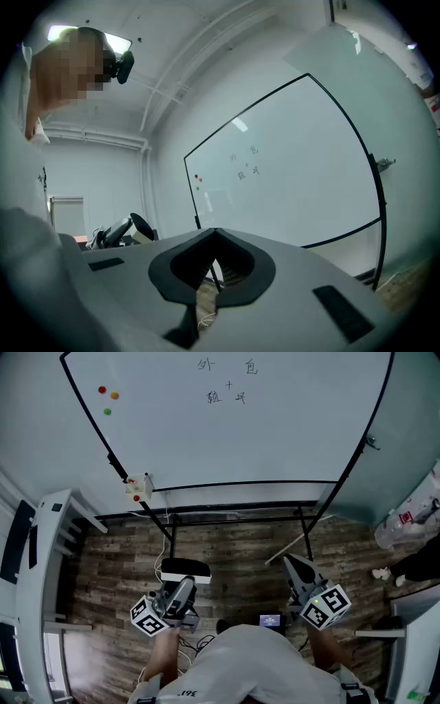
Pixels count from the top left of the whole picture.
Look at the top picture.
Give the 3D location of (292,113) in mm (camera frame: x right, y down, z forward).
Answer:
(405, -341, 451)

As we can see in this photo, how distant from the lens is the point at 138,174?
6.270 feet

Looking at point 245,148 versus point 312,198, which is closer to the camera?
point 312,198

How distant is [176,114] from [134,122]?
1.136m

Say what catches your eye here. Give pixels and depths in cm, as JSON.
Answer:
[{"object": "whiteboard", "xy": [303, 179], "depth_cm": 43.0}]

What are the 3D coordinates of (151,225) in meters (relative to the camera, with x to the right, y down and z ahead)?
(-1.363, 1.003, 1.747)

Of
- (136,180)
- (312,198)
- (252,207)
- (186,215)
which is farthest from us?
(136,180)

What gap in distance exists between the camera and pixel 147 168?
6.883 ft

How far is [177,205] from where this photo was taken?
1.716m

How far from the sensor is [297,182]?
1.456 feet

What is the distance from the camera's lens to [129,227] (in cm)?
18.7

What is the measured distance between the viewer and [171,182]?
186.4 cm

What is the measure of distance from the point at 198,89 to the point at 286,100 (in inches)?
70.09

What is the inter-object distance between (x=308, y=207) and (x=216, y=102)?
1.571 metres

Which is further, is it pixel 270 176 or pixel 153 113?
pixel 153 113

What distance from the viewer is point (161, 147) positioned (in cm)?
226.9

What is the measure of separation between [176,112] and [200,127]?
1060 mm

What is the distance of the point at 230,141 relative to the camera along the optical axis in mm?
693
